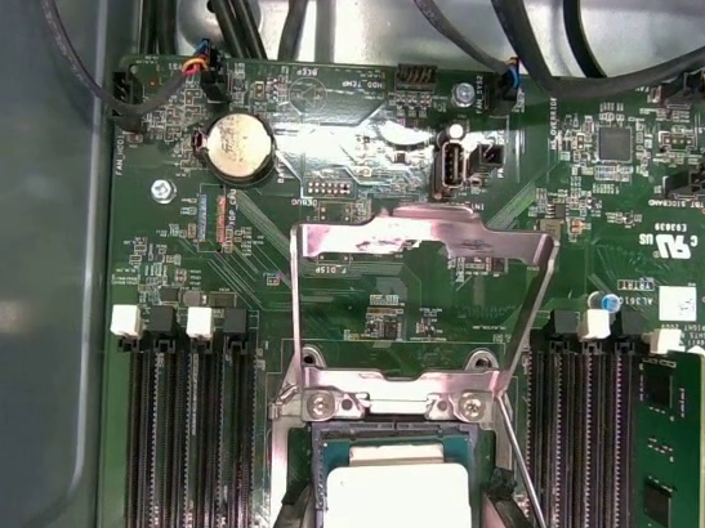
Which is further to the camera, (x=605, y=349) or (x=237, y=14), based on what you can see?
(x=237, y=14)

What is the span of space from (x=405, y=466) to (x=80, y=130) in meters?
0.135

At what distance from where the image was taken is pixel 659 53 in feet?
0.611

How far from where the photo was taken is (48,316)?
0.133m

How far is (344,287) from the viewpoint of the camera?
0.163 m

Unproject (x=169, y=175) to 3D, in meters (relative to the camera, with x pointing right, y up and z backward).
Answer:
(-0.058, 0.028, -0.164)

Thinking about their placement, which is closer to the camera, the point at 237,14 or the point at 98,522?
the point at 98,522

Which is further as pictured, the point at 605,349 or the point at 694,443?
the point at 605,349

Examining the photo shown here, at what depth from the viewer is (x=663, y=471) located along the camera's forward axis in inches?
5.58

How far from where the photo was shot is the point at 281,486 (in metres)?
0.156

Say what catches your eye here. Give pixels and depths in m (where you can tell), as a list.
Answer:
- green memory stick (666,450): 0.141 m
- cpu (398,519): 0.145 m
- metal load plate (422,236)
- thin retention lever (525,475): 0.144 m

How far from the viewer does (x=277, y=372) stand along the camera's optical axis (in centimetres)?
15.9

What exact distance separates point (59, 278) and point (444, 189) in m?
0.112

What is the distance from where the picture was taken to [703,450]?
13.0cm

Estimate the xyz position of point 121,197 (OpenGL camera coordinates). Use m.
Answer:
(-0.072, 0.021, -0.163)

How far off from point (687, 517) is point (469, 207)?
10.8 centimetres

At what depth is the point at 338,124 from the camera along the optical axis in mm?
167

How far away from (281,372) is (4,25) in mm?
111
